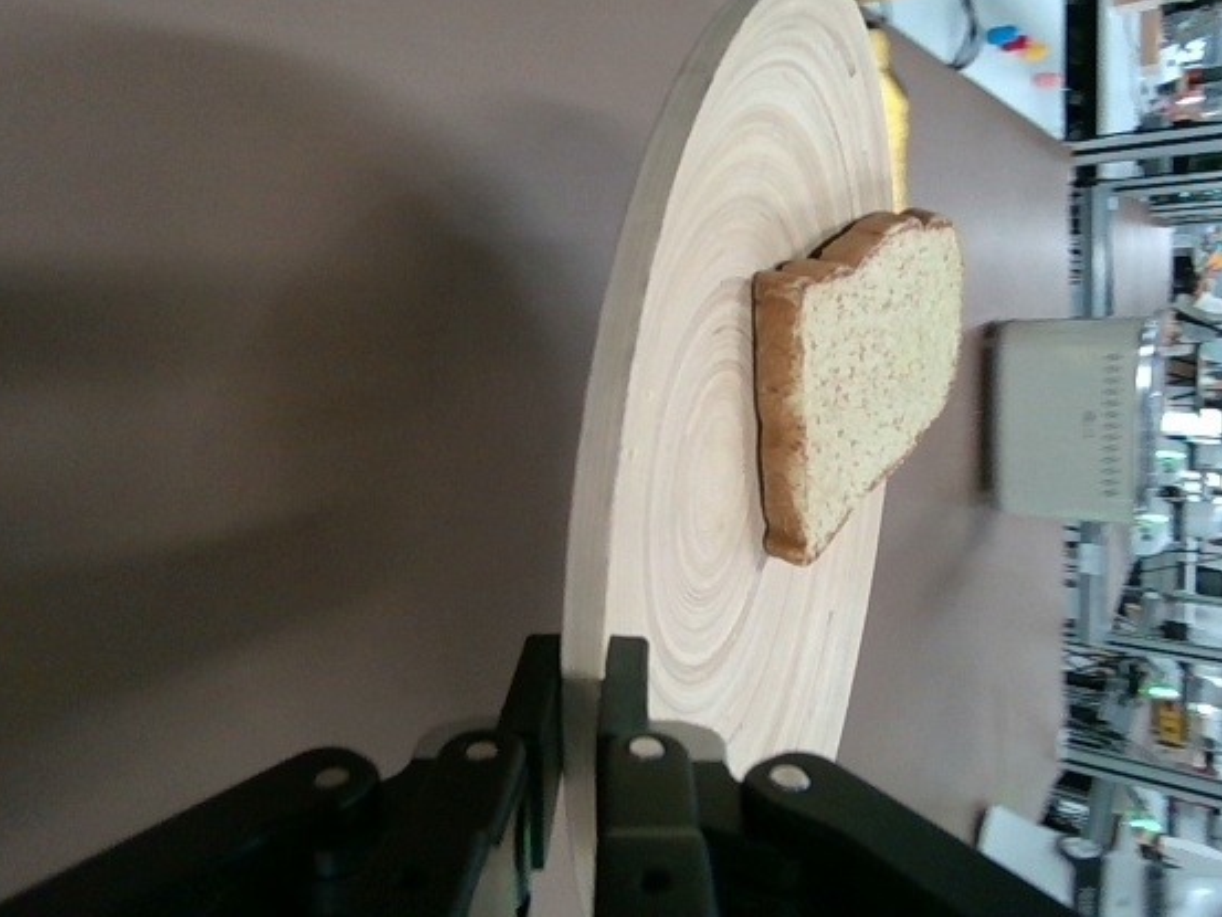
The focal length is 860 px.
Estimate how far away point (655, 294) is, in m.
0.146
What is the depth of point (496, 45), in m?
0.352
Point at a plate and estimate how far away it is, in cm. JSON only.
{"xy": [675, 496], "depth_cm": 23.4}
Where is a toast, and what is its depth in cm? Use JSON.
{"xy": [862, 374], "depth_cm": 31.7}
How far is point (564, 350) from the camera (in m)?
0.391
